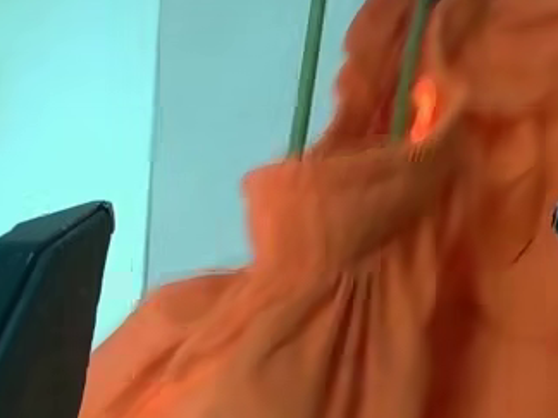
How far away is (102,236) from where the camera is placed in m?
0.100

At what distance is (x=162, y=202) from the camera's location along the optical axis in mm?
454

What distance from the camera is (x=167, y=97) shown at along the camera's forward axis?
510 mm

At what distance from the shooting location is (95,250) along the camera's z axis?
0.096 m

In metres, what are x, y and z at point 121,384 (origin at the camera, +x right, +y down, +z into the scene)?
(-0.078, 0.086, 0.333)

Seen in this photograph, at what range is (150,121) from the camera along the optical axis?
50.5cm

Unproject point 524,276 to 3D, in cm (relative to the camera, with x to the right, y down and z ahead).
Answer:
(10.5, 2.9, 29.2)

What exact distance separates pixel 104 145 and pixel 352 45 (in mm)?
271

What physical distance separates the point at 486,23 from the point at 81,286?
11.47 inches

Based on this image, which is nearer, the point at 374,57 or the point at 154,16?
the point at 374,57

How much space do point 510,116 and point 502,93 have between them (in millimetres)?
12

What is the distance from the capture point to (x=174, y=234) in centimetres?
43.2

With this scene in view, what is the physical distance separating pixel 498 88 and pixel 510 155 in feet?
0.110

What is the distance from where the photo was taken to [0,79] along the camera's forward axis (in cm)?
66.9

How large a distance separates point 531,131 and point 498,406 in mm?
124

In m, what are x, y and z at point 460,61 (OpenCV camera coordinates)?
(0.086, -0.071, 0.323)

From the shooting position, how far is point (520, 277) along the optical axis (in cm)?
29.2

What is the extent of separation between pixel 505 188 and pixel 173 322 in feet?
0.550

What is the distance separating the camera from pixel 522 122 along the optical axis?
12.28 inches
